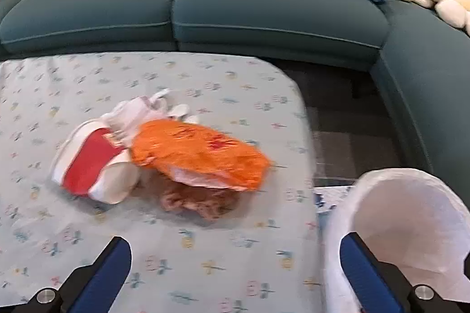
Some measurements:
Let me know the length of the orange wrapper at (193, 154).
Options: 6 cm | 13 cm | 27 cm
13 cm
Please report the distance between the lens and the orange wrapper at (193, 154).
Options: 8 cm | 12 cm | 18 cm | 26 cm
26 cm
